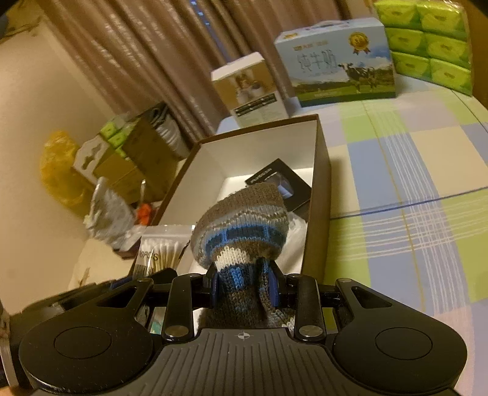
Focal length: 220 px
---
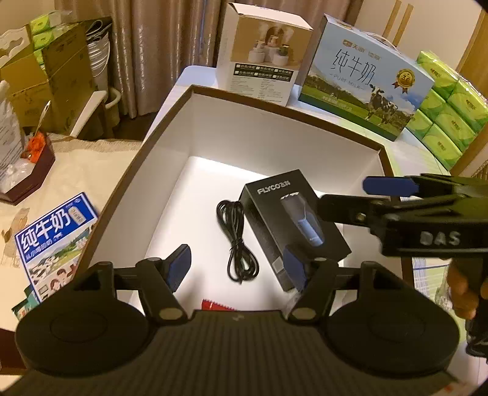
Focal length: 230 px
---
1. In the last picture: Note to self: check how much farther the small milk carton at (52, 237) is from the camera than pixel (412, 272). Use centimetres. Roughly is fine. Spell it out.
twenty-one centimetres
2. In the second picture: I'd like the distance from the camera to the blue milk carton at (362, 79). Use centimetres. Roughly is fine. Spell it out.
thirty-eight centimetres
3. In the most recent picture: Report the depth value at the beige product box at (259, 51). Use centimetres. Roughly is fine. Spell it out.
thirty-two centimetres
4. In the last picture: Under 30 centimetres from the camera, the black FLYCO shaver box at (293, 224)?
yes
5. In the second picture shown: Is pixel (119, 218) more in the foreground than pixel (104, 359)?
no
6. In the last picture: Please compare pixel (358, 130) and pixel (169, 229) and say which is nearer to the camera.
pixel (169, 229)
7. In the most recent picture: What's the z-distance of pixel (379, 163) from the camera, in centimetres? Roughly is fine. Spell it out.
twenty-three centimetres
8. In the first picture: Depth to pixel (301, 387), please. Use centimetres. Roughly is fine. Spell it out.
four centimetres
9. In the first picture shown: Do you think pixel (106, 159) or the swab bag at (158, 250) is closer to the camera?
the swab bag at (158, 250)
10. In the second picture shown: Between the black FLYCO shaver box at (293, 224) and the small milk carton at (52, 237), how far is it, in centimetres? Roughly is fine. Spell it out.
forty-eight centimetres
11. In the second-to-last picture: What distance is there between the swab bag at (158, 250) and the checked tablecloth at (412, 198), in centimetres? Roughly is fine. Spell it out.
thirty-six centimetres
